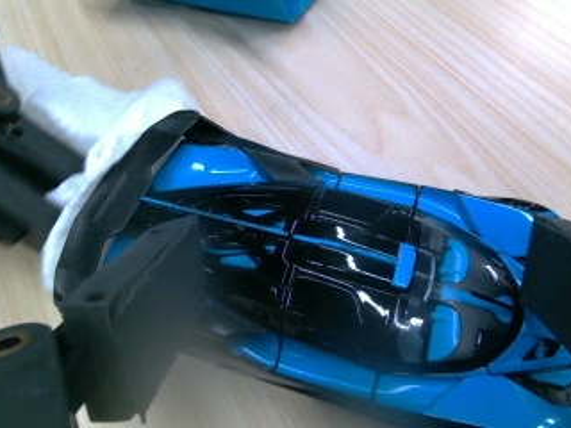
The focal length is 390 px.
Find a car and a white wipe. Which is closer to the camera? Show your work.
Car: at (364, 309), depth ≈ 9.2 cm
White wipe: at (97, 118), depth ≈ 12.4 cm
Compare the depths: 9.2 < 12.4
Closer: car
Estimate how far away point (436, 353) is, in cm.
9.4
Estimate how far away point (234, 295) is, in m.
0.098
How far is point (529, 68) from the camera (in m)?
0.174
